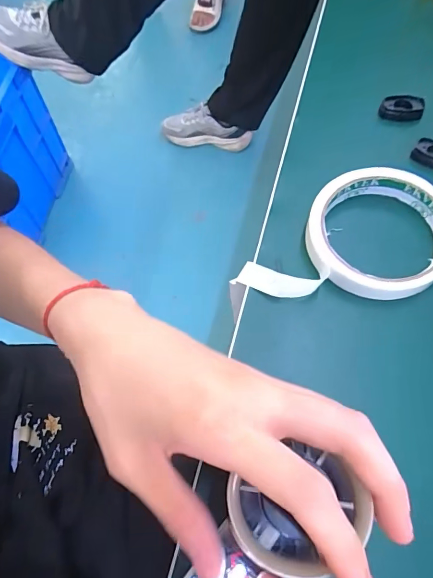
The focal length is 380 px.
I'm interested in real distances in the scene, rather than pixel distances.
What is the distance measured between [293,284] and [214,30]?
1.598 metres

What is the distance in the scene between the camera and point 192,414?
0.143 metres

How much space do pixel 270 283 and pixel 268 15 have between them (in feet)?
3.094

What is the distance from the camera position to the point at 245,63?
1063 mm

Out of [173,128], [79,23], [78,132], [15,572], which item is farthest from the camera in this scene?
[78,132]

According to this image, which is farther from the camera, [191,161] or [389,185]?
[191,161]

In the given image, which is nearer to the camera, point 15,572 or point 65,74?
point 15,572

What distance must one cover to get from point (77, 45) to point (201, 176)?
474 mm

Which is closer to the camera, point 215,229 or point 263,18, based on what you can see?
point 263,18

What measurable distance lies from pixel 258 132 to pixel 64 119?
641 millimetres

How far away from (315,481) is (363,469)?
0.025 meters

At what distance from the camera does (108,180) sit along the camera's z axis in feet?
4.325

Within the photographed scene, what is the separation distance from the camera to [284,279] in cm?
24.0

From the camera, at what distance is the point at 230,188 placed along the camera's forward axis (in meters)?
1.274

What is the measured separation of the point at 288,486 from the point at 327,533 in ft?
0.064

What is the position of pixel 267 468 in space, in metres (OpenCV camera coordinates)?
(0.019, 0.067, 0.131)

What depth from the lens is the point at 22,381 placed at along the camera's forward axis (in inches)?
14.04

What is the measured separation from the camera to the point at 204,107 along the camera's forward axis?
1.158 meters

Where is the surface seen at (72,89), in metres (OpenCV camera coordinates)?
(-0.473, -0.631, 1.318)

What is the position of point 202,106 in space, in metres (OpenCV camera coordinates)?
(-0.043, -0.502, 1.158)

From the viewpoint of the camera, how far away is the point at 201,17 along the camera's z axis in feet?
4.634

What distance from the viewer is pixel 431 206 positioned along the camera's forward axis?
10.43 inches

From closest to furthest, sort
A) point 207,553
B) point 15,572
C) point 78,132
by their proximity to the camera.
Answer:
point 207,553
point 15,572
point 78,132
